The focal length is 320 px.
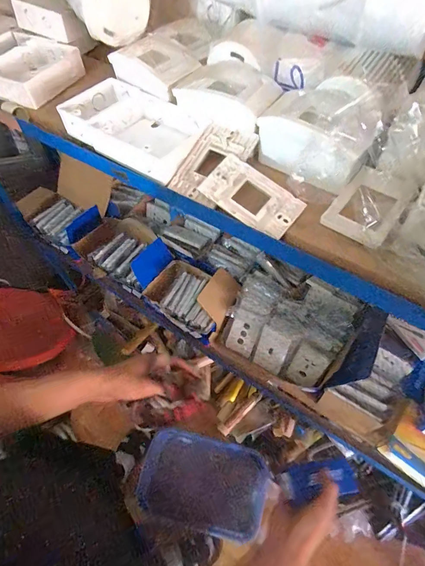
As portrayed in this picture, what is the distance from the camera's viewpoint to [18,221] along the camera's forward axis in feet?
3.174

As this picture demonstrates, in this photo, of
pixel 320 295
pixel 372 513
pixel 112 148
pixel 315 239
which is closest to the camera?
pixel 315 239

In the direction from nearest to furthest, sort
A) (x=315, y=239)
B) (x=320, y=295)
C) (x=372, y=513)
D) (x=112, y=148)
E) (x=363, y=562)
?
(x=315, y=239)
(x=112, y=148)
(x=320, y=295)
(x=372, y=513)
(x=363, y=562)

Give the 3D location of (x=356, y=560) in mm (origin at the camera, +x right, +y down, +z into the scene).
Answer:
(519, 1000, 1165)

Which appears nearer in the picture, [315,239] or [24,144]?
[315,239]

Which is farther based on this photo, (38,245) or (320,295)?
(38,245)

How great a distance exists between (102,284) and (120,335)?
253 millimetres

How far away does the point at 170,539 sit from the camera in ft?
3.861

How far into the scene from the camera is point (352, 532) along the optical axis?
1056 mm

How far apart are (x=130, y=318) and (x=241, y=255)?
65.0 centimetres

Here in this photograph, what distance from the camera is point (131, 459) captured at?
1303 mm

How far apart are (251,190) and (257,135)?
7.5cm

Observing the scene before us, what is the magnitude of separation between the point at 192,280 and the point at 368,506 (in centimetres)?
93.0

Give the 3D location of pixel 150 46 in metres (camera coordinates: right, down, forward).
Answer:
(-0.091, -0.347, 0.474)

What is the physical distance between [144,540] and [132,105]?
4.581ft

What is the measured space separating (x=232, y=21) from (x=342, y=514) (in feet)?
4.441

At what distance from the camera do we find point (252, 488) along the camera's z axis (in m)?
1.229

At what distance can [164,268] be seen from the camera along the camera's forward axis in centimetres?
88.9

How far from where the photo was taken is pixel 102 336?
1.427 meters

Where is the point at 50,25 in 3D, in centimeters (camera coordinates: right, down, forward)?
(-27.2, -43.3, 54.2)

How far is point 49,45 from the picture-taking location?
561mm

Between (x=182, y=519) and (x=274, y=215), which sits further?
(x=182, y=519)

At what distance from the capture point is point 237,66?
42.9 cm
